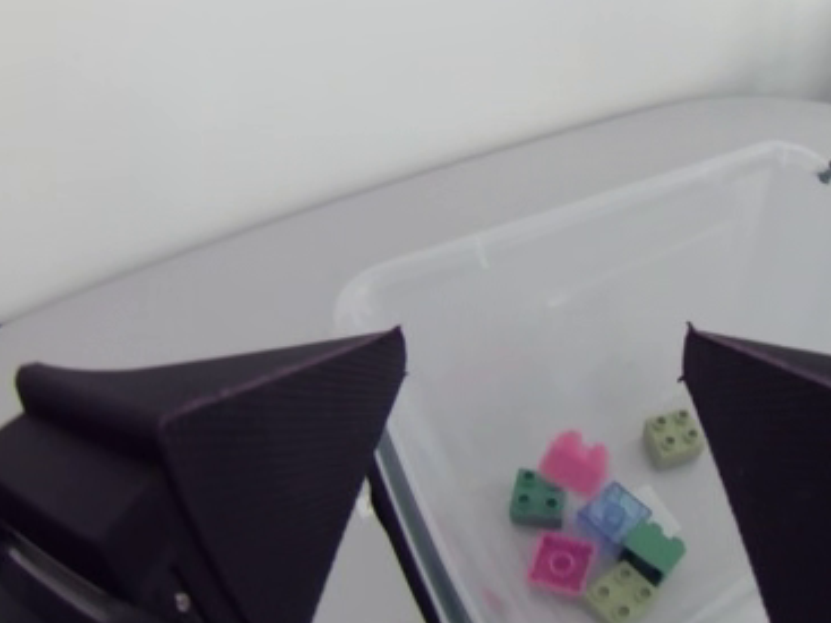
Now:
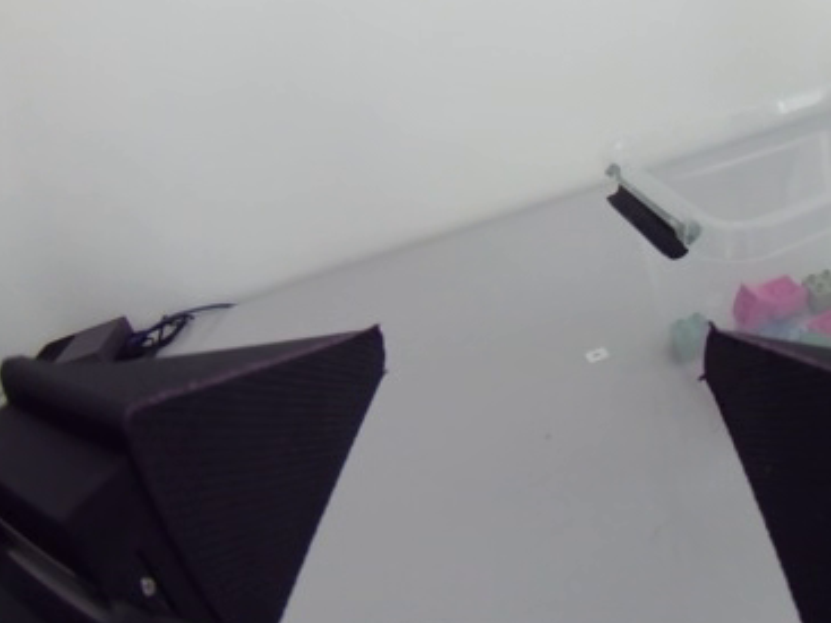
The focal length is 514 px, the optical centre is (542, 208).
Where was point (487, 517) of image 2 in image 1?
out of view
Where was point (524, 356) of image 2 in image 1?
hidden
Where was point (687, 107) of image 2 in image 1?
[522, 82]
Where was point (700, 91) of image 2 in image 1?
[543, 63]
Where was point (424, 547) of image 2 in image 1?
out of view
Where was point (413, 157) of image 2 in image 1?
[163, 146]
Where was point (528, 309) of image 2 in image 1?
hidden
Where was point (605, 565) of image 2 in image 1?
out of view
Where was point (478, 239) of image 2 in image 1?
[243, 254]
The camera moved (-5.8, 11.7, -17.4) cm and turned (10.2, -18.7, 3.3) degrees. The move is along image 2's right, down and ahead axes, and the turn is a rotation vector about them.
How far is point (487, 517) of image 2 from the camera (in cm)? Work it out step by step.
Match in image 1: out of view, so can't triangulate
Estimated depth ≈ 29.9 cm
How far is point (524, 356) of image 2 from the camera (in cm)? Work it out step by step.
Match in image 1: hidden, so can't triangulate
Estimated depth ≈ 45.9 cm
